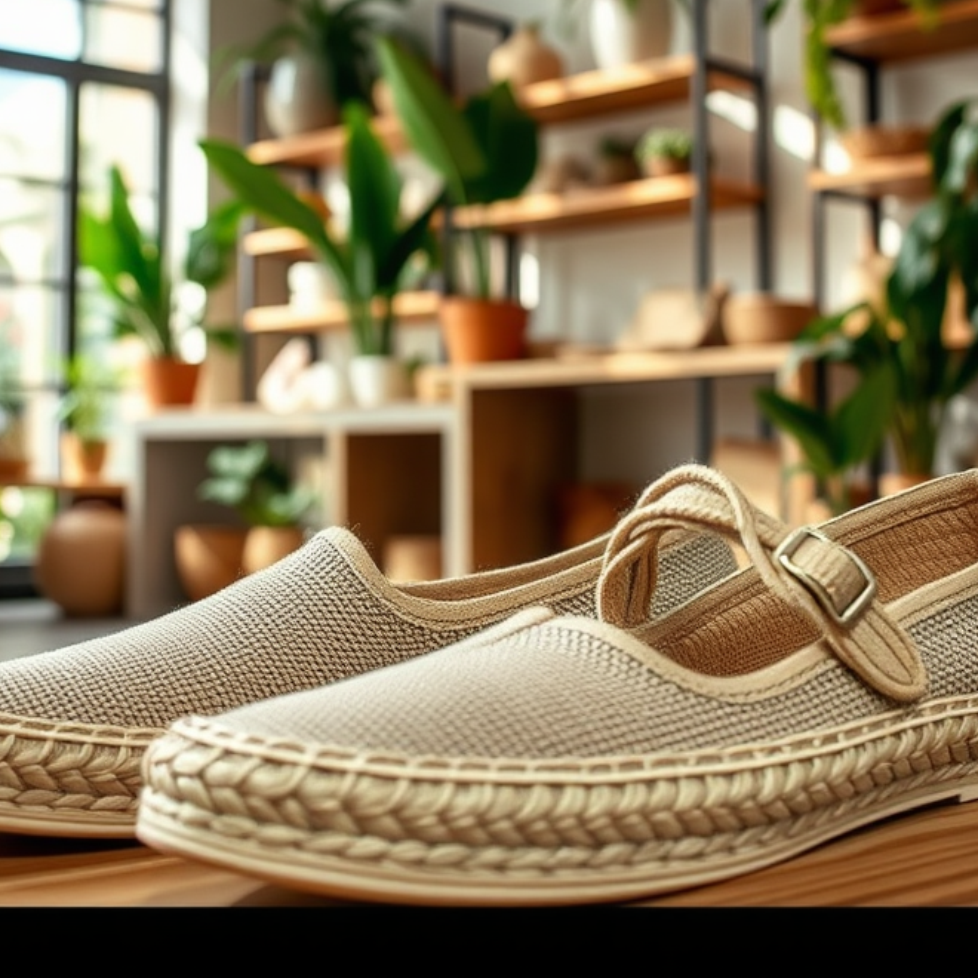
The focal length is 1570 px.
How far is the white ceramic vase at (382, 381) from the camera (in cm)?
368.6
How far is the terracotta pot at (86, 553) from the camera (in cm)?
428.1
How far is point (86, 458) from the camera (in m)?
4.72
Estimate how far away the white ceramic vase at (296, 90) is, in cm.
468.4
